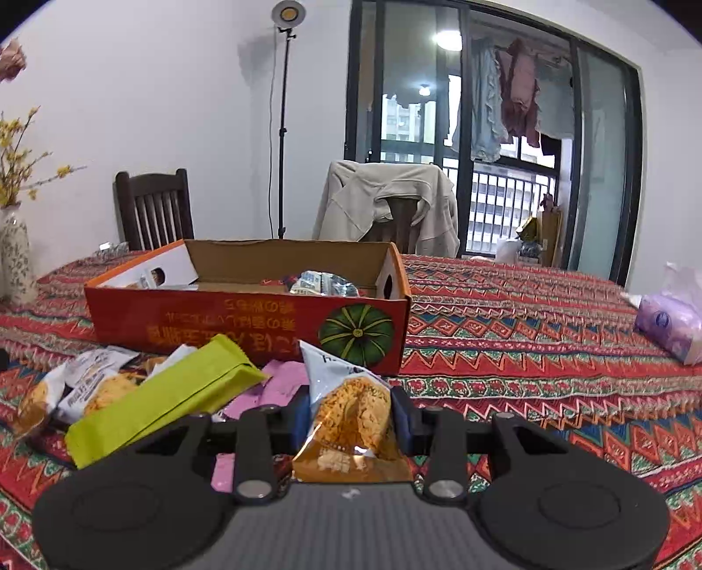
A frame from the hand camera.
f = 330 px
(1) How far into the scene is pixel (327, 115), counting from the camera in cm? No need to be exact. Digits only.
Solution: 168
(2) Order pixel (532, 132) and pixel (385, 198) by distance to the camera: which is closest?
Solution: pixel (385, 198)
(3) From the camera's point of view, which is nearer: pixel (457, 130) or pixel (189, 509)?
Solution: pixel (189, 509)
(4) In this picture, how far from the camera is pixel (423, 347) in cm? No need to be exact. Digits only.
Solution: 32
(5) Say the depth of pixel (508, 360). Measure in cm. No need to be exact. Digits only.
Solution: 30
